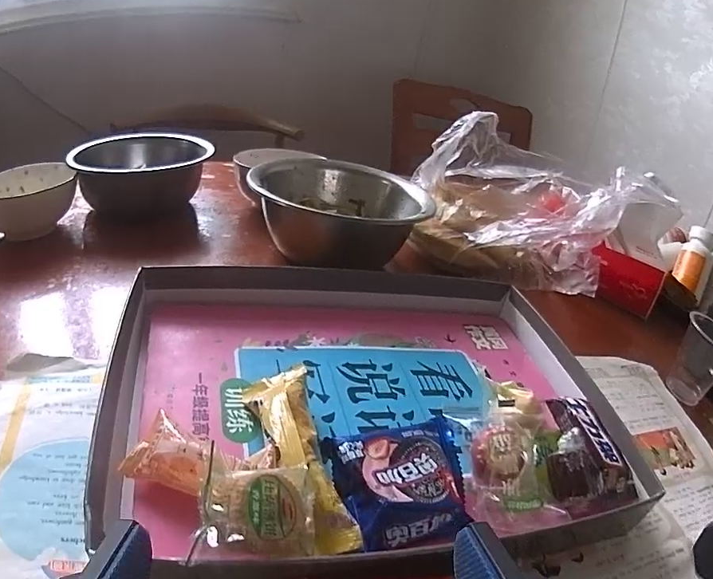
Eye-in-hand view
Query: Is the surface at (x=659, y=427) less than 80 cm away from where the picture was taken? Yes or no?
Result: yes
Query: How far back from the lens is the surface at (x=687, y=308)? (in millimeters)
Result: 539 mm
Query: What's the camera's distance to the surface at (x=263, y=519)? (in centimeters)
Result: 16.4 cm
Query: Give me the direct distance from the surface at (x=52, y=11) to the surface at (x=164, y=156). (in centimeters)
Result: 86.0 cm
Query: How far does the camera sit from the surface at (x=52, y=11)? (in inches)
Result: 36.8 in
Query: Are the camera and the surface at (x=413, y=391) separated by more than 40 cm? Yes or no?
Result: no
